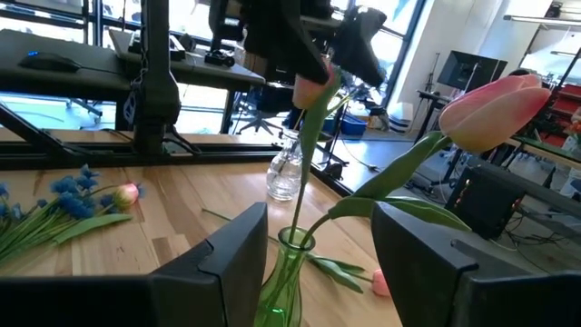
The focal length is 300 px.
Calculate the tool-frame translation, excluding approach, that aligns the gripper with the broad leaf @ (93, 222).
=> left 11.1 inches, then down 6.1 inches
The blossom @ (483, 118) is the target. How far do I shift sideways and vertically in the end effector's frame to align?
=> right 3.1 inches, then up 1.1 inches
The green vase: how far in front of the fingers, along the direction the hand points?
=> 5.0 inches
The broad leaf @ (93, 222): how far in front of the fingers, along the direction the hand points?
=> 9.6 inches
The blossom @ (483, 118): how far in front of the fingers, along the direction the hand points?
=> 1.7 inches
